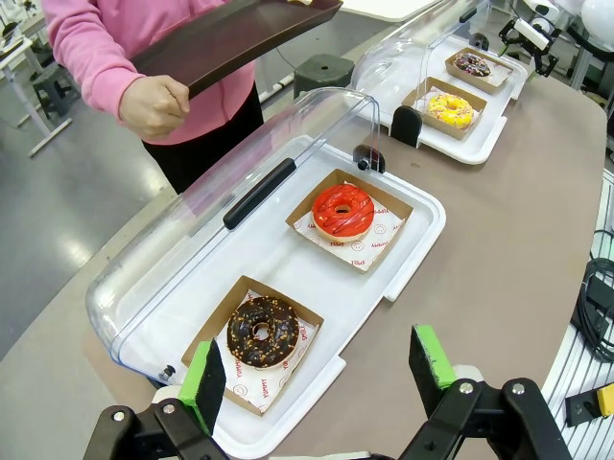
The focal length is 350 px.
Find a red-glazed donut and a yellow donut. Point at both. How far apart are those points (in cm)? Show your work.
Red-glazed donut: at (343, 210), depth ≈ 51.2 cm
Yellow donut: at (451, 109), depth ≈ 61.0 cm
Difference in the image plane ≈ 30.9 cm
Depth difference = 61.0 - 51.2 = 9.8 cm
Distance = √(difference in the image plane² + depth difference²) = √(30.9² + 9.8²) = 32.4 cm
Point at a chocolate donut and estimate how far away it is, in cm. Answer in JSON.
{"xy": [270, 311], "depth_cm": 42.2}
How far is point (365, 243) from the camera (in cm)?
49.8
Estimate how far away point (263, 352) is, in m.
0.402
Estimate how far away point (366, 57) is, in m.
0.530
